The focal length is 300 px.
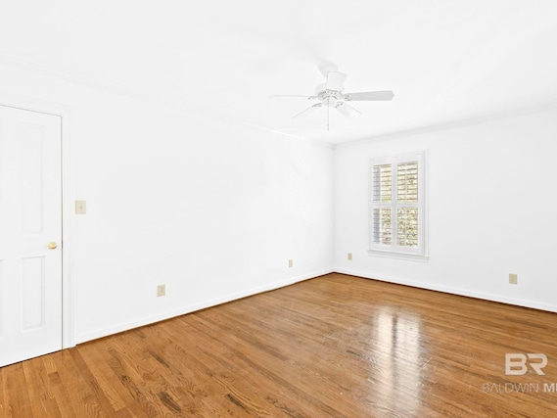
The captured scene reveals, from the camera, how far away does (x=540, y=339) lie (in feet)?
8.50

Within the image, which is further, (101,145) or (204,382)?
(101,145)

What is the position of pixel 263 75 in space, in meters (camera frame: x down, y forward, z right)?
(-1.16, 2.64, -0.12)

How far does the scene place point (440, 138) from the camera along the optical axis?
162 inches

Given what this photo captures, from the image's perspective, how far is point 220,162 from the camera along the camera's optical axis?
3751 millimetres

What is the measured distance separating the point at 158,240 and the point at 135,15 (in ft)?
6.76

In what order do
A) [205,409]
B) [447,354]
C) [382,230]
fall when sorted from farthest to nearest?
[382,230], [447,354], [205,409]

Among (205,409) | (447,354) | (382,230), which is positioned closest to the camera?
(205,409)

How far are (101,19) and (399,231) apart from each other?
14.0 feet

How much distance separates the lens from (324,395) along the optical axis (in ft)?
6.21

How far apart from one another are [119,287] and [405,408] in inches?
103

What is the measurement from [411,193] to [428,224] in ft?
1.70

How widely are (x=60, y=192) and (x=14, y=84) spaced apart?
0.88m

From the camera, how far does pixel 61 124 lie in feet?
8.66

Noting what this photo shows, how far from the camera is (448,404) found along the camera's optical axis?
1.76 metres

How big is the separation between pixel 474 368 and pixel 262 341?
1659 millimetres

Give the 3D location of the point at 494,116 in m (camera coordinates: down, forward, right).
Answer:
(-1.14, 3.61, 2.67)

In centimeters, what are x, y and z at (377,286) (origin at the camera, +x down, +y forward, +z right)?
(116, 447, 149)

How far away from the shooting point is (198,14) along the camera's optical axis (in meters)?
1.85

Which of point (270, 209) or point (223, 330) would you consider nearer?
point (223, 330)

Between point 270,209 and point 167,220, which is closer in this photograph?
point 167,220

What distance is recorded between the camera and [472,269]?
12.6 ft

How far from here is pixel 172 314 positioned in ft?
10.8
